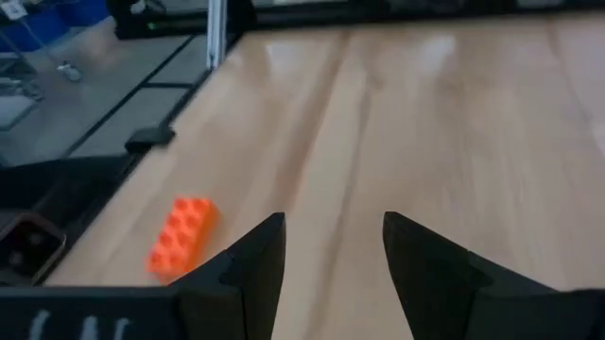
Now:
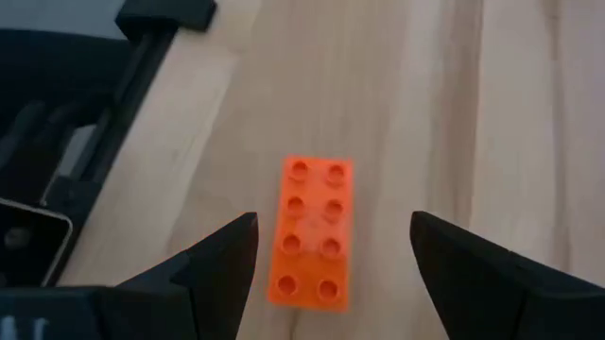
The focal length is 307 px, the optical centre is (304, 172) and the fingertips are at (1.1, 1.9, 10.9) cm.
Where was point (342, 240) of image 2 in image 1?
[192, 236]
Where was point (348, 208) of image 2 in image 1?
[199, 220]
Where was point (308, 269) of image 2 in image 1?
[169, 251]
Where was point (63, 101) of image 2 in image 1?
[80, 182]
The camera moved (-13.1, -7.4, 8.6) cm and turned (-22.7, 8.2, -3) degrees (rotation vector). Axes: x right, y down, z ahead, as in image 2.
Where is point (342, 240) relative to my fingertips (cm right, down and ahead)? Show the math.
Same point in image 1: (192, 236)
Lens distortion: small
With the camera's turn undone = (192, 236) rotated by (22.7, -8.2, 3) degrees = (138, 105)
Disparity in x = 138 − 342 = -204 px
Pixels from centre = 138 − 304 = -166 px
Depth = (focal length × move right − pixels from centre × move ahead) / disparity = (307 × (-13.1) − (-166) × 8.6) / (-204) = (-4021.7 − (-1427.6)) / (-204) = -2594.1 / (-204) = 12.7 cm
Right of the camera = (x − centre x) × depth / focal length = (342 − 304) × 12.7 / 307 = 1.6 cm
Down from the camera = (y − centre y) × depth / focal length = (240 − 172) × 12.7 / 307 = 2.8 cm
From the fingertips = (right, down, depth) − fingertips = (1.6, 2.8, 12.7) − (1.1, 1.9, 10.9) = (0.5, 0.9, 1.8) cm
Is that point where the fingertips would close? maybe
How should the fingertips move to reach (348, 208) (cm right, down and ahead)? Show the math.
Same point in image 1: (199, 220)
Lens distortion: small
With the camera's turn undone = (199, 220) rotated by (22.7, -8.2, 3) degrees = (144, 88)
Disparity in x = 144 − 348 = -204 px
Pixels from centre = 144 − 304 = -160 px
Depth = (focal length × move right − pixels from centre × move ahead) / disparity = (307 × (-13.1) − (-160) × 8.6) / (-204) = (-4021.7 − (-1376)) / (-204) = -2645.7 / (-204) = 13.0 cm
Right of the camera = (x − centre x) × depth / focal length = (348 − 304) × 13.0 / 307 = 1.9 cm
Down from the camera = (y − centre y) × depth / focal length = (208 − 172) × 13.0 / 307 = 1.5 cm
From the fingertips = (right, down, depth) − fingertips = (1.9, 1.5, 13.0) − (1.1, 1.9, 10.9) = (0.8, -0.4, 2.1) cm
Is that point where the fingertips would close? no
